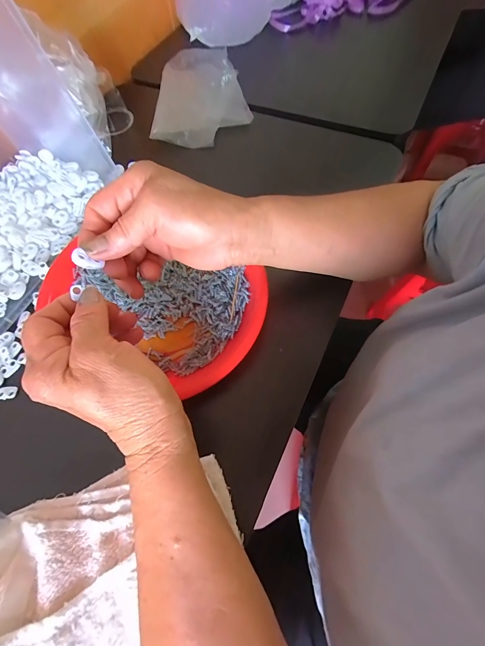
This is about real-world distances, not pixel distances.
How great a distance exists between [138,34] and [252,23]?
20.6 centimetres

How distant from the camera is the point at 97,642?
0.202 meters

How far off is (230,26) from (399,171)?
1.060 meters

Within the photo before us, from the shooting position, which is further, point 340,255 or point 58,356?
point 340,255

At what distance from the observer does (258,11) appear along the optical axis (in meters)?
0.548

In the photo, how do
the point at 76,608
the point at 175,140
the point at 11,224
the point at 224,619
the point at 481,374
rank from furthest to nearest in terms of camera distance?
the point at 175,140 > the point at 11,224 > the point at 76,608 > the point at 481,374 > the point at 224,619

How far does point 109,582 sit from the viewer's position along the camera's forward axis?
214 millimetres

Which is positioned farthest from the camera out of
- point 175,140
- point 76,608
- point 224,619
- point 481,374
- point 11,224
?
point 175,140

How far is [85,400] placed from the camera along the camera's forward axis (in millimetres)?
174

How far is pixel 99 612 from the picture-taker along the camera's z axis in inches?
8.20

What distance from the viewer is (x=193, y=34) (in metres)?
0.497

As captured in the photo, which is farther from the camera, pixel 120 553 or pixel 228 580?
pixel 120 553

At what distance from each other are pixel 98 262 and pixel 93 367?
0.294 feet

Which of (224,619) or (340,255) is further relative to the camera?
(340,255)

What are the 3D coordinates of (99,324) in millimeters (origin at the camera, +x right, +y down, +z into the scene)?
(-93, 1, 198)

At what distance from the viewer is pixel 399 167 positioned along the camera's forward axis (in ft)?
4.322

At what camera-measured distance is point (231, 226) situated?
0.222 metres

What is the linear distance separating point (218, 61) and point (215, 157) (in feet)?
0.473

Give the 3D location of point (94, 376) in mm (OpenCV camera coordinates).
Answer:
(-85, 31, 176)

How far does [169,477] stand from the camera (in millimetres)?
181

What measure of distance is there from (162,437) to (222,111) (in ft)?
1.581

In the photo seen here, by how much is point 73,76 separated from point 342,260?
0.381 m

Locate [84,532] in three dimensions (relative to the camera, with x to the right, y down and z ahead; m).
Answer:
(-0.123, 0.163, 0.236)
